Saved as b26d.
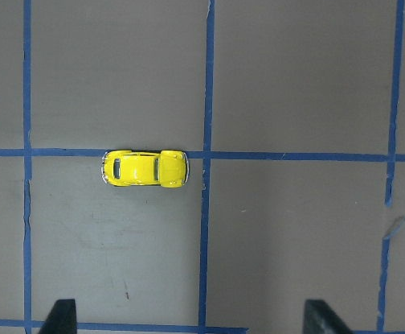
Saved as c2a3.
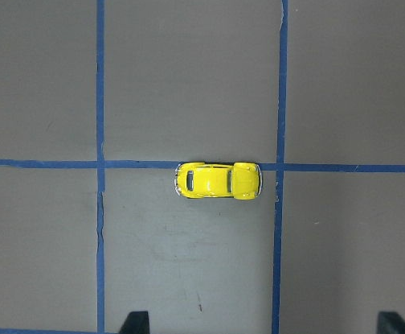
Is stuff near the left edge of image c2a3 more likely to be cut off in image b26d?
yes
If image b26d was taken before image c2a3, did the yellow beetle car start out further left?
yes
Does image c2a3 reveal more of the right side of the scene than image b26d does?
no
